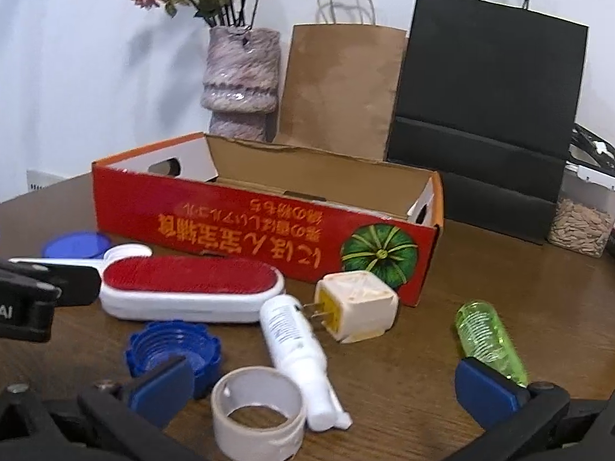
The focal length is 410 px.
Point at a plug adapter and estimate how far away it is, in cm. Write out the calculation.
Pixel: (359, 307)
Edges: (314, 311), (399, 302)
Size in the image = √((399 - 314)² + (311 - 302)²) = 85 px
Physical size ≈ 5.9 cm
Distance = focal length × physical size / size in the image = 410 × 5.9 / 85 = 28.5 cm
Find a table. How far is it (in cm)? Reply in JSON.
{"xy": [517, 285], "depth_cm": 39.1}
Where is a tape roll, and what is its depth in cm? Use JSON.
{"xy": [258, 416], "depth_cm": 19.9}
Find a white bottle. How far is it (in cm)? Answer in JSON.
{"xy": [296, 340], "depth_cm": 22.1}
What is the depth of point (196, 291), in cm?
25.2
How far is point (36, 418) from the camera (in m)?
0.062
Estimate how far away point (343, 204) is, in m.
0.537
